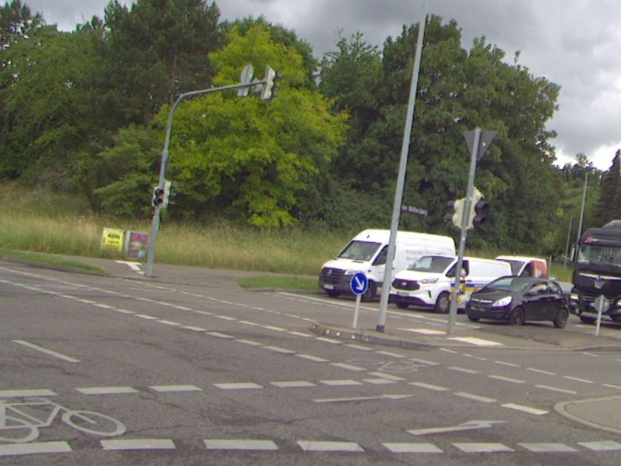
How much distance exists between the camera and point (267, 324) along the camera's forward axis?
578 inches

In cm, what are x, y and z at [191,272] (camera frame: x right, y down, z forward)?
(-433, 145, 2842)

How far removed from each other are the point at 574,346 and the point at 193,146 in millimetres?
30638

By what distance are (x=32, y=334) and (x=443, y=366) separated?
5702 millimetres

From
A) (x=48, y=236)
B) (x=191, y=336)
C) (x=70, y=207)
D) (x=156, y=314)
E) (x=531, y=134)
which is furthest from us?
(x=531, y=134)

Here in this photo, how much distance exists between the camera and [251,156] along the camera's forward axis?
42.1 metres

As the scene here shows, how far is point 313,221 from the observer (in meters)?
45.7

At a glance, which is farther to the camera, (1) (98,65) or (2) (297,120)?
(1) (98,65)

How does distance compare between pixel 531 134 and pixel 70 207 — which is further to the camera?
pixel 531 134

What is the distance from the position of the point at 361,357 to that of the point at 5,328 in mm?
4902

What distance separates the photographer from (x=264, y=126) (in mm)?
42765

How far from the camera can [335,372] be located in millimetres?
9458

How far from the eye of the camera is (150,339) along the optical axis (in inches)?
430

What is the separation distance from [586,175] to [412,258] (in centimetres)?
2332

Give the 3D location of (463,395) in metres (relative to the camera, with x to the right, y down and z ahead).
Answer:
(1.82, 1.86, 8.57)

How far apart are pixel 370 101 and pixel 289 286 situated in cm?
2731

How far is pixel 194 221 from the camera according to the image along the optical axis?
43136mm

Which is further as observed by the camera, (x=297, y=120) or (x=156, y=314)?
(x=297, y=120)

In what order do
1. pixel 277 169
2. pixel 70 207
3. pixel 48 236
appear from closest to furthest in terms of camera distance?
1. pixel 48 236
2. pixel 277 169
3. pixel 70 207

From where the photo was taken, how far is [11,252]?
2648cm

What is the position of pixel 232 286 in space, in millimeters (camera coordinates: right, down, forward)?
(-2563, 1784, 25815)

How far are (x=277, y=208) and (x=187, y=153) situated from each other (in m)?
5.86

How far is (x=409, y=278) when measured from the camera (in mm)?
23828
